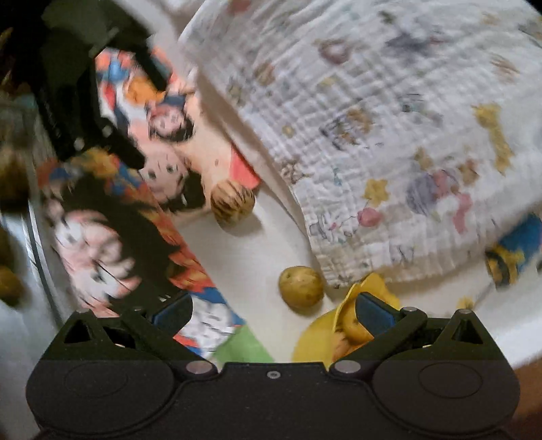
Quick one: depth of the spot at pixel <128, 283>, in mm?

The spot at pixel <128, 283> sits about 201 mm away.

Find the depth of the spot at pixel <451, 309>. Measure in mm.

Its depth is about 271 mm.

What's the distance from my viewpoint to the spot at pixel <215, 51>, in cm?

It's about 25.4 cm away.

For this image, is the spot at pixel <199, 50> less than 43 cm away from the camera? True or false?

true

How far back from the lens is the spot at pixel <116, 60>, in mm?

The depth is 288 mm.

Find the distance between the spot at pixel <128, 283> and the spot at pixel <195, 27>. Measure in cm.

Estimated: 31.2 cm.

